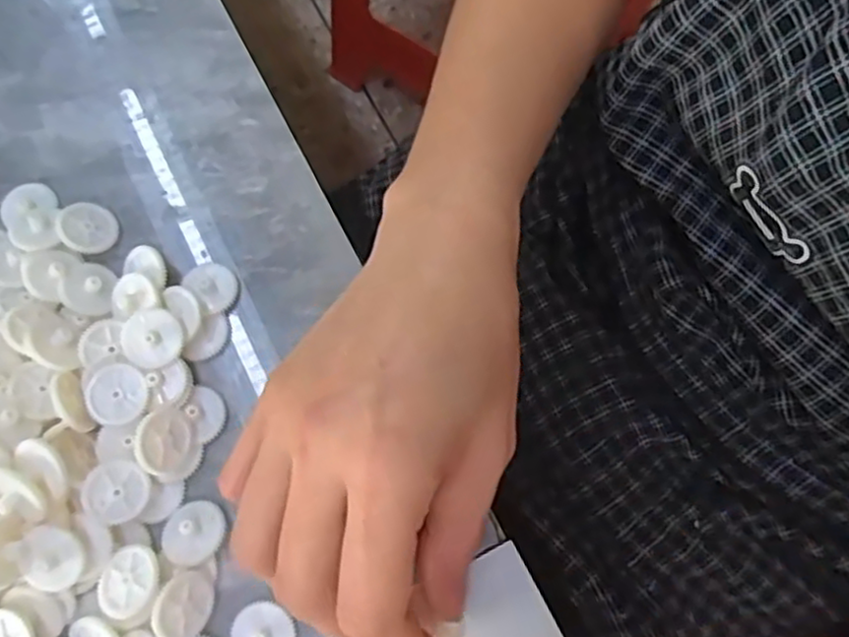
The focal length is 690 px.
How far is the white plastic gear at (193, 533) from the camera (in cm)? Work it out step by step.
Opposite edges: (194, 500), (194, 566)
Actual size ~ 2.3 cm
Apparent size = 566 - 500 = 66 px
Distance from the camera = focal length * actual size / apparent size = 690 * 2.3 / 66 = 24.0 cm
